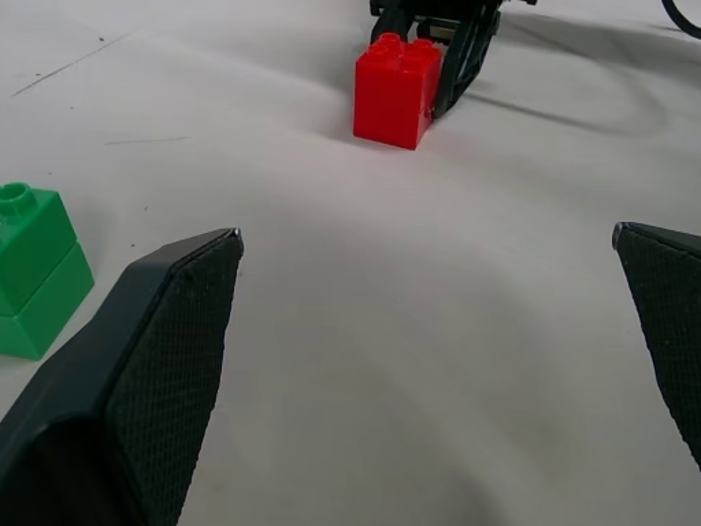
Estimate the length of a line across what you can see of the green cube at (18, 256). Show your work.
Real size ≈ 5.1 cm
Edge pixels: (18, 182), (18, 356)
Apparent size = 356 - 182 = 174 px
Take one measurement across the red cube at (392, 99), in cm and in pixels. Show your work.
Real size ≈ 4.9 cm
Edge pixels: (384, 143), (403, 41)
Apparent size = √((403 - 384)² + (143 - 41)²) = 104 px
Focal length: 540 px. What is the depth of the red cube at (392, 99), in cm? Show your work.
Distance from the camera = focal length × real size / apparent size = 540 × 4.9 / 104 = 25.4 cm
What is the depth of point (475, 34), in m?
0.282
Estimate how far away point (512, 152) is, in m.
0.254
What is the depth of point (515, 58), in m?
0.340
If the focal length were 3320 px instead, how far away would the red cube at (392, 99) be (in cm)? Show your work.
Distance from the camera = focal length × real size / apparent size = 3320 × 4.9 / 104 = 156.4 cm
